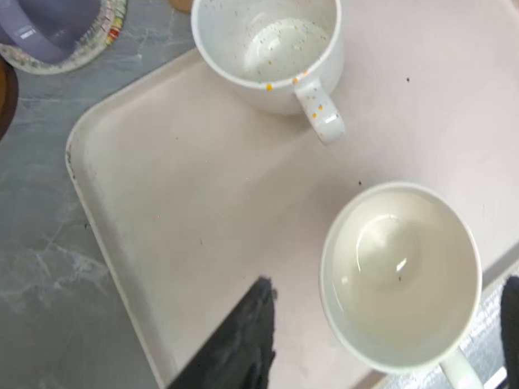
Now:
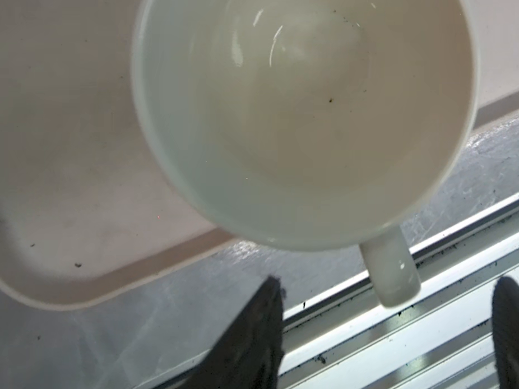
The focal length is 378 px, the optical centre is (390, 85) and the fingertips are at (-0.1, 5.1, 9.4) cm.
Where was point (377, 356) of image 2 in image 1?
out of view
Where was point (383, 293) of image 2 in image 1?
out of view
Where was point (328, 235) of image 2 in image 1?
[422, 358]
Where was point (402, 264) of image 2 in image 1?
[469, 377]
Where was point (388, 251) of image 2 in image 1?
[459, 368]
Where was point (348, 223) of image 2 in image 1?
[432, 351]
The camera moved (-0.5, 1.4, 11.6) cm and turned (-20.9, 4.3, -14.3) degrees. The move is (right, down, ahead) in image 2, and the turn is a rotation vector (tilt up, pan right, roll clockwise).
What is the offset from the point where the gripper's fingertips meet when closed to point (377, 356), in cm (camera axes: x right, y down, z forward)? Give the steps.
Same point in image 1: out of view, so can't triangulate
Estimated depth ≈ 21.4 cm
Right of the camera ≈ -0.7 cm
Down from the camera ≈ 14.4 cm
From the fingertips = (right, down, depth) − fingertips = (-0.7, 14.4, 21.4) − (-0.1, 5.1, 9.4) = (-0.6, 9.3, 12.0) cm
Between the fingers? no
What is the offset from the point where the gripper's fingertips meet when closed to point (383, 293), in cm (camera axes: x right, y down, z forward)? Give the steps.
Same point in image 1: out of view, so can't triangulate
Estimated depth ≈ 10.9 cm
Right of the camera ≈ -0.2 cm
Down from the camera ≈ 5.6 cm
From the fingertips = (right, down, depth) − fingertips = (-0.2, 5.6, 10.9) − (-0.1, 5.1, 9.4) = (-0.1, 0.5, 1.5) cm
Between the fingers? maybe
